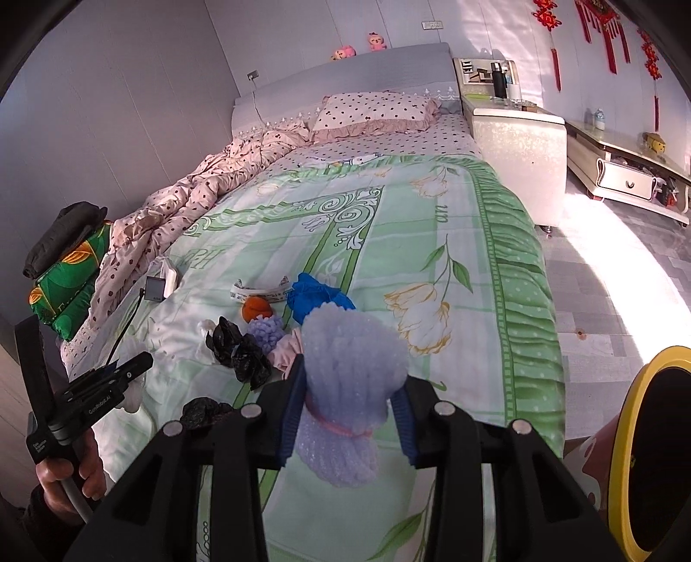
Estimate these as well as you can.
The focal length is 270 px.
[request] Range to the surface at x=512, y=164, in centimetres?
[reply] Close to 89.2 centimetres.
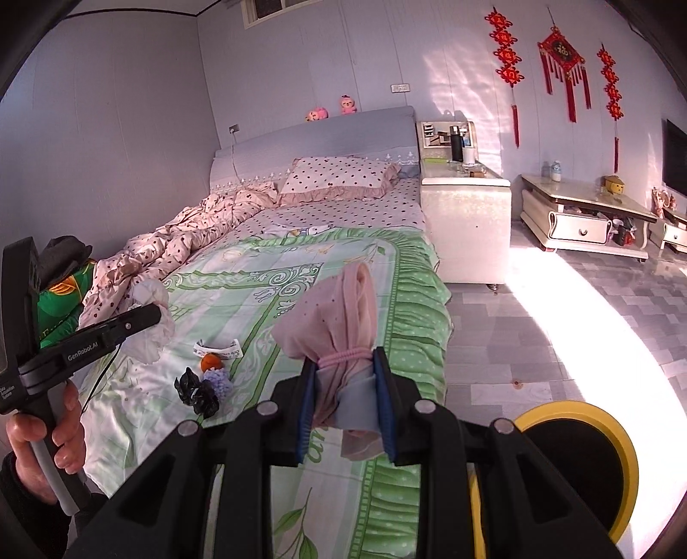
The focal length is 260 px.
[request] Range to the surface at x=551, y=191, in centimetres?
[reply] Close to 135.8 centimetres.
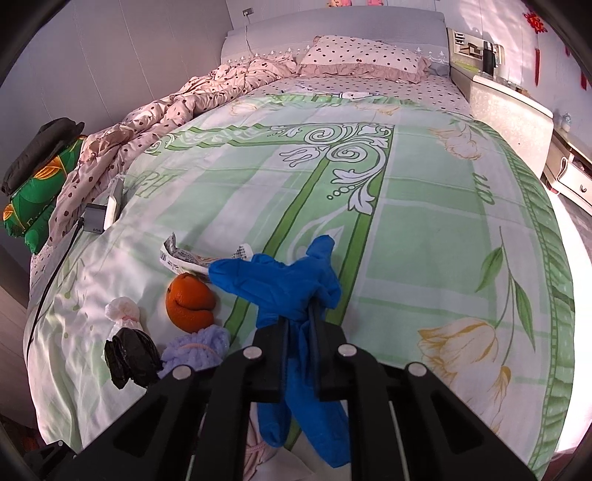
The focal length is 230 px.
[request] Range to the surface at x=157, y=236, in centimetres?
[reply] Close to 29.0 centimetres.
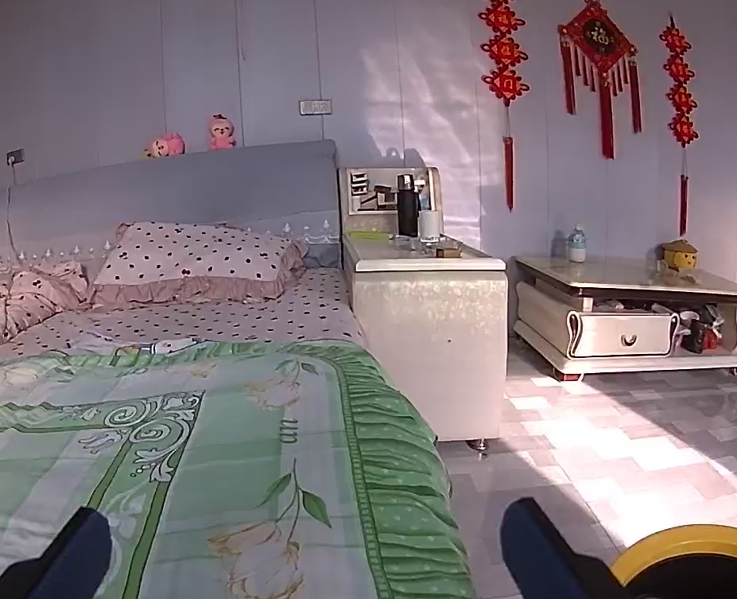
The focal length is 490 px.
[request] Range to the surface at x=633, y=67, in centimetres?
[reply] Close to 239.0 centimetres.
